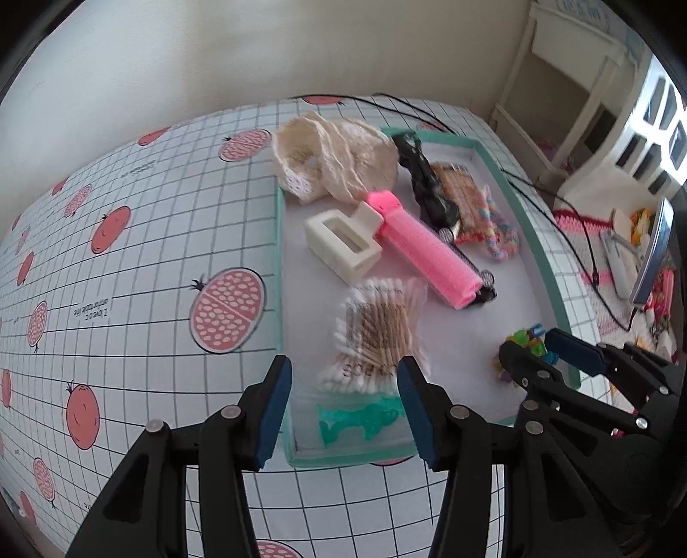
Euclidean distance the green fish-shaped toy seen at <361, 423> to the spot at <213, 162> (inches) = 12
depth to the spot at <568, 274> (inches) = 9
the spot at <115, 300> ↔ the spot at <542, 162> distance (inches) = 24
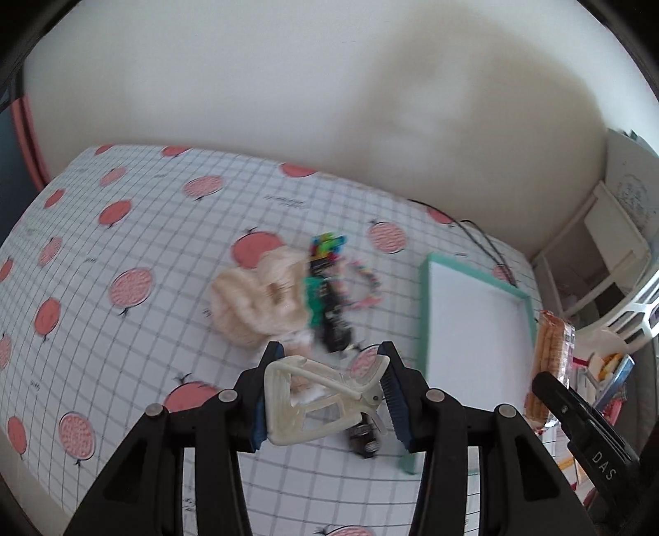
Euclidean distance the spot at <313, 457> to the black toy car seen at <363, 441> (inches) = 2
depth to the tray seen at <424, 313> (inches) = 12
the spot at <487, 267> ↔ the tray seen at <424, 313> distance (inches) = 9
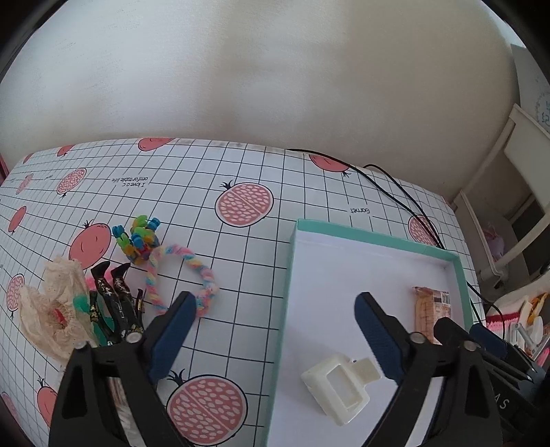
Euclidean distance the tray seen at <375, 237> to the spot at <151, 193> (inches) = 11
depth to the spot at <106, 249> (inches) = 7
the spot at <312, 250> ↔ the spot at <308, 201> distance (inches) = 3
